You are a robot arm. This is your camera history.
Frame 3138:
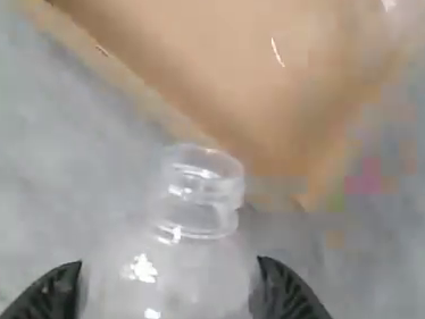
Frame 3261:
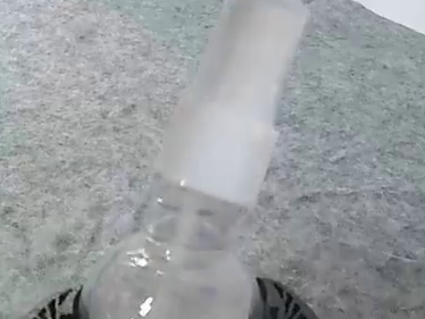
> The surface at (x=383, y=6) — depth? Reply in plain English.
The scene depth at the surface at (x=383, y=6) is 50.4 cm.
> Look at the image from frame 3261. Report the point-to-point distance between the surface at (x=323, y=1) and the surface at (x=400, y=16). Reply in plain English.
The distance separating the surface at (x=323, y=1) and the surface at (x=400, y=16) is roughly 7.3 cm.
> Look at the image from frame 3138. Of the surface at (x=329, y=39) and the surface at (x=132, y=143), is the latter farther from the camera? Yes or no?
No
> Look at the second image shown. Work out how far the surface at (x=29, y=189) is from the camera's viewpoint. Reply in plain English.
The estimated depth of the surface at (x=29, y=189) from the camera is 27.1 cm.
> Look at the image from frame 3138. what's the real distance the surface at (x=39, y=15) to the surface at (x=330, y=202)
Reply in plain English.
The 3D distance between the surface at (x=39, y=15) and the surface at (x=330, y=202) comes to 16.9 cm.
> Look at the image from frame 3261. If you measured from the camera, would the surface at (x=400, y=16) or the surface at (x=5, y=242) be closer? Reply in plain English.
The surface at (x=400, y=16) and the surface at (x=5, y=242) differ in depth, and the closer of them is the surface at (x=5, y=242).
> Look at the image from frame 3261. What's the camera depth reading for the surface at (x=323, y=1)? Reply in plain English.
From the lens, the surface at (x=323, y=1) is about 50.3 cm away.
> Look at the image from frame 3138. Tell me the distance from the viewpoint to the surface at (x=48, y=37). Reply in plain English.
The scene depth at the surface at (x=48, y=37) is 24.2 cm.
